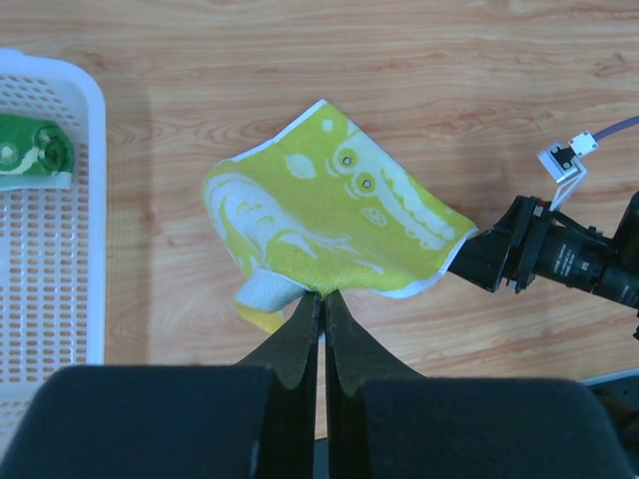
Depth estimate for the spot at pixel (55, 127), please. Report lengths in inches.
around 14.6 inches
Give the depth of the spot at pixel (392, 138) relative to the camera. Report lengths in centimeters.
around 47.9 centimeters
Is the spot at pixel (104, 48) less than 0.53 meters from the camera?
yes
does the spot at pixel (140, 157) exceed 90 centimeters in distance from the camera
no
